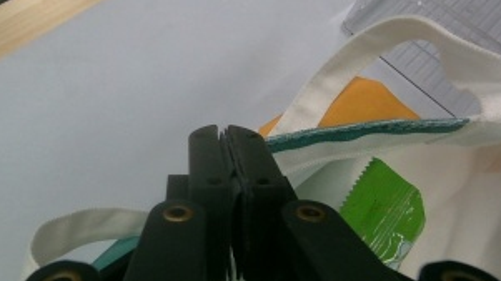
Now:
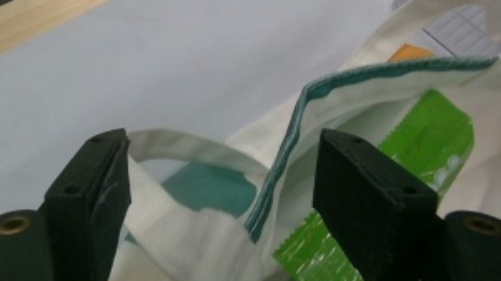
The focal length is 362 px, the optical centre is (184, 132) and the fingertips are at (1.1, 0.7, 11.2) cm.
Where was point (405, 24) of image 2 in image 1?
[352, 59]
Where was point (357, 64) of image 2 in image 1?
[303, 107]
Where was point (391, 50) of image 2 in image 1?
[340, 87]
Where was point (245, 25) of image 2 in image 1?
[186, 58]
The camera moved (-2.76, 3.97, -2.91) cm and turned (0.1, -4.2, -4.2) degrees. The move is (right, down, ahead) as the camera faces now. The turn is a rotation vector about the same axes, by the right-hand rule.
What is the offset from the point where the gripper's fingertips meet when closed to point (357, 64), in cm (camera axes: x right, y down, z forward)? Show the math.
In image 1: (303, 107)
Lens distortion: small
Corrected for the turn = (303, 107) rotated by (-0.1, 4.2, 4.2) degrees = (335, 117)
Parallax in y = 117 - 64 = 53 px
Pixels from centre = 117 - 132 = -15 px
Depth = (focal length × move down - pixels from centre × move ahead) / parallax = (362 × 3.97 - (-15) × (-2.91)) / 53 = (1437.14 - 43.65) / 53 = 1393.49 / 53 = 26.3 cm
Right of the camera = (x - centre x) × depth / focal length = (357 - 184) × 26.3 / 362 = 12.6 cm
Down from the camera = (y - centre y) × depth / focal length = (64 - 132) × 26.3 / 362 = -4.9 cm
From the fingertips = (right, down, depth) - fingertips = (12.6, -4.9, 26.3) - (1.1, 0.7, 11.2) = (11.5, -5.6, 15.1) cm
Between the fingers? no
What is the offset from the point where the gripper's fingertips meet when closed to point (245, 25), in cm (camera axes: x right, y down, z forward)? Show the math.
In image 1: (186, 58)
Lens distortion: small
Corrected for the turn = (186, 58) rotated by (-0.1, 4.2, 4.2) degrees = (218, 60)
Parallax in y = 60 - 25 = 35 px
Pixels from centre = 60 - 132 = -72 px
Depth = (focal length × move down - pixels from centre × move ahead) / parallax = (362 × 3.97 - (-72) × (-2.91)) / 35 = (1437.14 - 209.52) / 35 = 1227.62 / 35 = 35.1 cm
Right of the camera = (x - centre x) × depth / focal length = (245 - 184) × 35.1 / 362 = 5.9 cm
Down from the camera = (y - centre y) × depth / focal length = (25 - 132) × 35.1 / 362 = -10.4 cm
From the fingertips = (right, down, depth) - fingertips = (5.9, -10.4, 35.1) - (1.1, 0.7, 11.2) = (4.8, -11.1, 23.9) cm
Between the fingers? no
